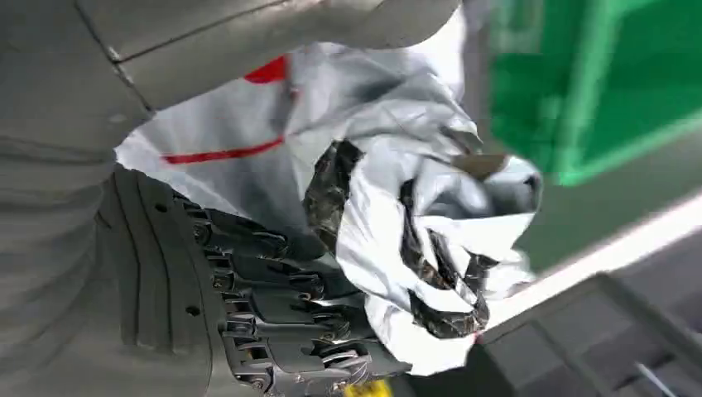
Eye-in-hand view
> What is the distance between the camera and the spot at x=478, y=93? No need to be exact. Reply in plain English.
In camera coordinates, the spot at x=478, y=93 has a depth of 36 centimetres.
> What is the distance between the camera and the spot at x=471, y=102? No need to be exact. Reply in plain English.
In camera coordinates, the spot at x=471, y=102 has a depth of 37 centimetres.
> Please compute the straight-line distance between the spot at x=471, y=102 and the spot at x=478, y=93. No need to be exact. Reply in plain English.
The spot at x=471, y=102 and the spot at x=478, y=93 sit about 1 centimetre from each other.
